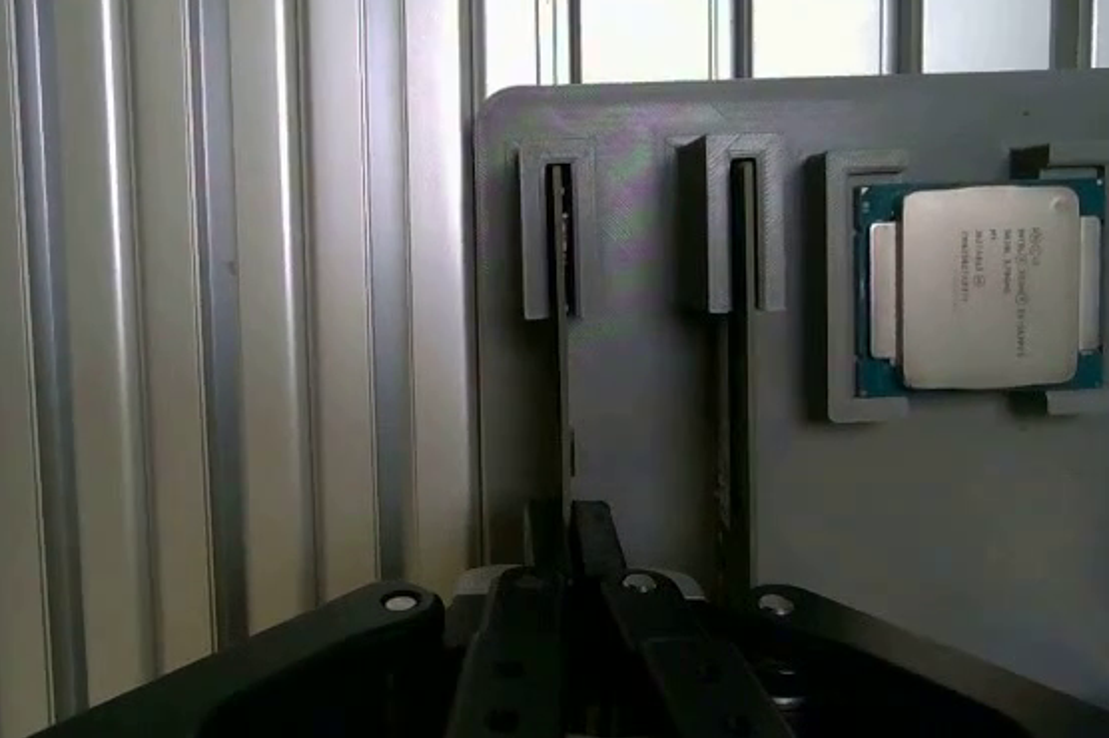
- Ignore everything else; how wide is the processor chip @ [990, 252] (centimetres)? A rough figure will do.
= 4
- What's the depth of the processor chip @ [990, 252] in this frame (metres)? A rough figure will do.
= 0.16
